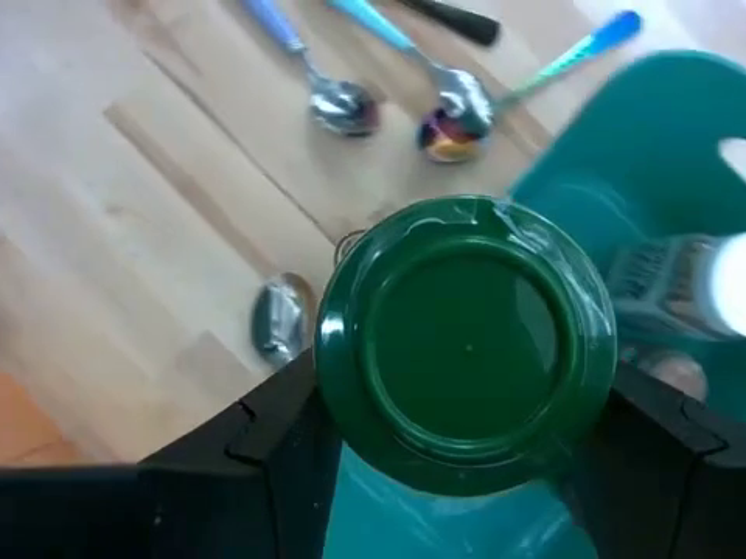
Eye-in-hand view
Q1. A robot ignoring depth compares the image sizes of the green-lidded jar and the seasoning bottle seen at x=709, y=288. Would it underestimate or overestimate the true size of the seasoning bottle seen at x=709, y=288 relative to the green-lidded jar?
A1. underestimate

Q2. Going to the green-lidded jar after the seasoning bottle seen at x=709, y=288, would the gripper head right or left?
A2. left

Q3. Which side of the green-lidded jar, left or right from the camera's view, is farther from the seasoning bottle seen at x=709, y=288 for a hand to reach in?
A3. left

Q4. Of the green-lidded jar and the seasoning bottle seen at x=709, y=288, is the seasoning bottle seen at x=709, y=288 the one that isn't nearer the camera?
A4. yes

